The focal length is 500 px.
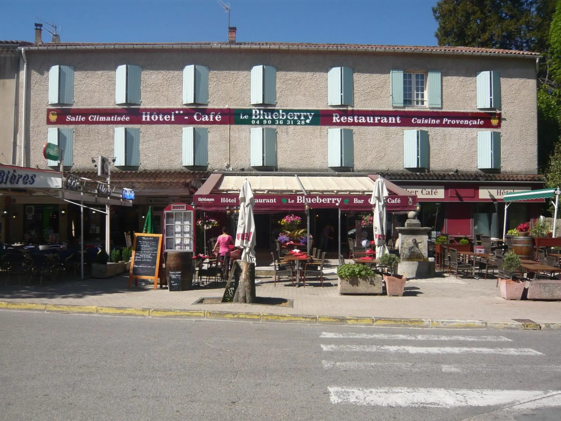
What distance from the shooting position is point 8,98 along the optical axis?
71.2ft

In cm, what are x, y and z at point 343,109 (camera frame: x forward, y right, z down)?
(2177, 274, -439)

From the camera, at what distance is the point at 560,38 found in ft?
86.2

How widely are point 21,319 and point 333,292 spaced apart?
271 inches

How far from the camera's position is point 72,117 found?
2162cm

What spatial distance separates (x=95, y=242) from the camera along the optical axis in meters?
22.0

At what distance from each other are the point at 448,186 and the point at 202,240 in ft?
36.0

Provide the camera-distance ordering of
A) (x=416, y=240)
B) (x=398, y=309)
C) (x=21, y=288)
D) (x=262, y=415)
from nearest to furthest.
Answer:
(x=262, y=415), (x=398, y=309), (x=21, y=288), (x=416, y=240)

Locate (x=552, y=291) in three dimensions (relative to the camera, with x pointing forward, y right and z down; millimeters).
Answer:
(11391, 6212, 1848)

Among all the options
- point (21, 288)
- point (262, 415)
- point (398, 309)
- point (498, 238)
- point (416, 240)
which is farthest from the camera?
point (498, 238)

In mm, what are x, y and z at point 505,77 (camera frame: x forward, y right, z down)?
(22484, 10170, -6002)

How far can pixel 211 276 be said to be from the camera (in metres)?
13.7

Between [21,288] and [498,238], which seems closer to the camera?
[21,288]

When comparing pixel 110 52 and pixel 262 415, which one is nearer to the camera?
pixel 262 415

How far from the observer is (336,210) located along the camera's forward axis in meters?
22.2

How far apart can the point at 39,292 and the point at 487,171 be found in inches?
731

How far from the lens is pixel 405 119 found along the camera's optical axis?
71.9 feet

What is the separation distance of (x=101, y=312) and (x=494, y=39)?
30.1 m

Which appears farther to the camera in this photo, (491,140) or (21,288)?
(491,140)

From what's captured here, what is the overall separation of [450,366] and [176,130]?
17417 millimetres

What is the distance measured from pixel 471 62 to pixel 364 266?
14.6 metres

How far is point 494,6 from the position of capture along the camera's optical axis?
31734 millimetres

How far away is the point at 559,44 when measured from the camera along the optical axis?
26.4 meters
